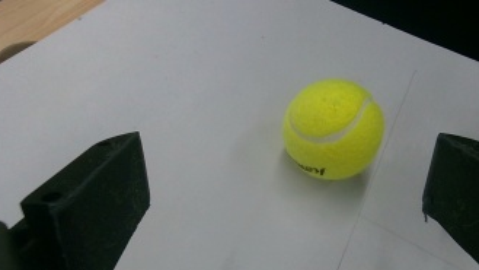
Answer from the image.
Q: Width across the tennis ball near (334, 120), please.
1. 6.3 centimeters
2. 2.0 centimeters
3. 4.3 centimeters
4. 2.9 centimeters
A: 1
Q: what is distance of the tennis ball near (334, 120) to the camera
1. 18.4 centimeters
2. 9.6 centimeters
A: 1
